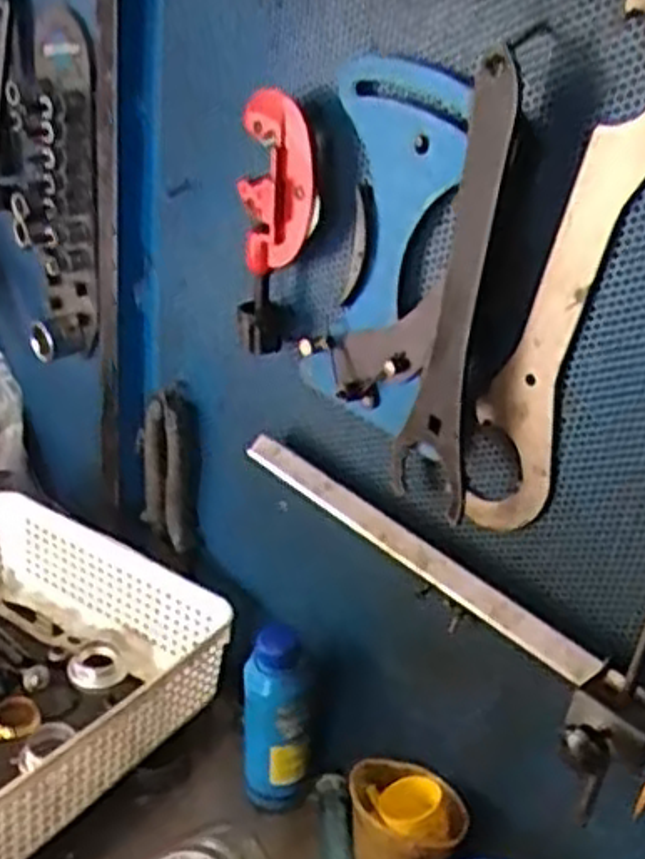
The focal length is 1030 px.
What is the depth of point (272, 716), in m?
0.713
